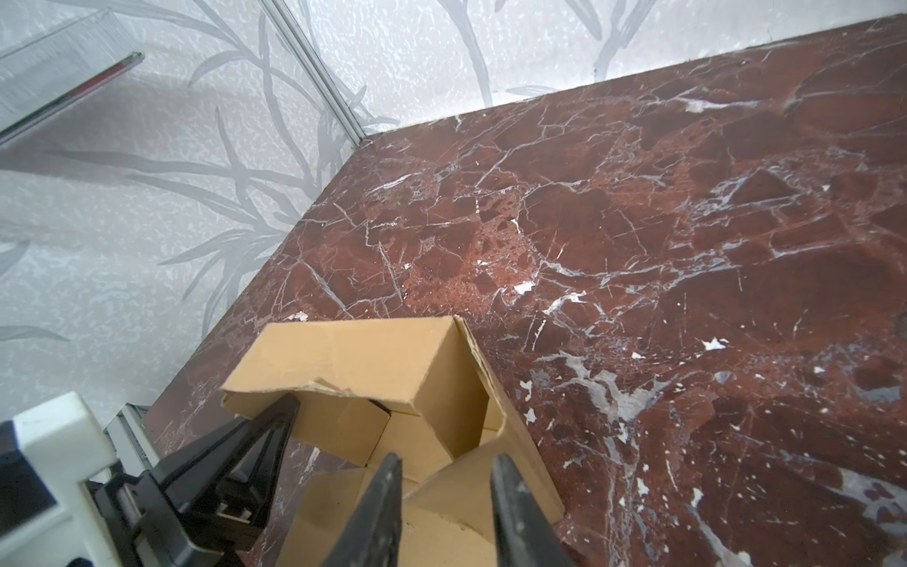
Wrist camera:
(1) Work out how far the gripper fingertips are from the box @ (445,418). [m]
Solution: ~0.066 meters
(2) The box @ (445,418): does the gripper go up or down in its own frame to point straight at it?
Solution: down
